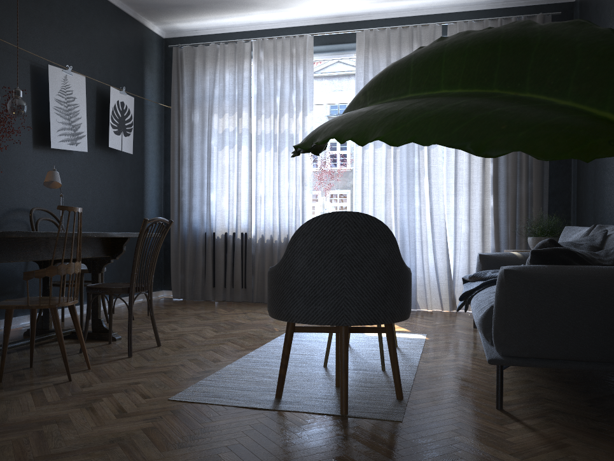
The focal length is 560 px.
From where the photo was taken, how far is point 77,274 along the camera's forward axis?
3.00 meters

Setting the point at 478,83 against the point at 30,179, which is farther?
the point at 30,179

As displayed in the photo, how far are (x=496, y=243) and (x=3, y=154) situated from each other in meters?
4.24

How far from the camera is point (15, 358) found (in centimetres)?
320

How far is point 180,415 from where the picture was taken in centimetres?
221

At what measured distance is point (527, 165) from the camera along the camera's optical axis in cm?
525

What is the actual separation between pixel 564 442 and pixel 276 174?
4.31 m

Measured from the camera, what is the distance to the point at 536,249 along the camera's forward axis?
7.91ft

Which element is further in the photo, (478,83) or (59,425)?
(59,425)

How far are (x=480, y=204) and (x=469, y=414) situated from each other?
3449 millimetres

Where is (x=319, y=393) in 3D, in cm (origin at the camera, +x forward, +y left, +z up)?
(253, -6, -73)

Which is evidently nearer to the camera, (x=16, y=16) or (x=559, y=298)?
(x=559, y=298)

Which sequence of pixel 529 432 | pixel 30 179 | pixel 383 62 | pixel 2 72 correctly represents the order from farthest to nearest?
pixel 383 62, pixel 30 179, pixel 2 72, pixel 529 432

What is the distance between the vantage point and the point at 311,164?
584cm

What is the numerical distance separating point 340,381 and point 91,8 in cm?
447

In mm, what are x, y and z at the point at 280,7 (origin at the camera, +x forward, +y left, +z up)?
(5697, 268, 2234)

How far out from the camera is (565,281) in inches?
86.5

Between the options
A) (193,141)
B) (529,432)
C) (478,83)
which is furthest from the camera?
(193,141)

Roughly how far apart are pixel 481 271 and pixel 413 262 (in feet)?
5.07

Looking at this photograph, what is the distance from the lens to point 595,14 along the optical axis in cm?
454

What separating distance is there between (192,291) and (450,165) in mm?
3030

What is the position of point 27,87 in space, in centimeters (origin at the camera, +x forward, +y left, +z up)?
(441, 218, 111)

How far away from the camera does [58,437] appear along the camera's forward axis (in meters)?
1.96
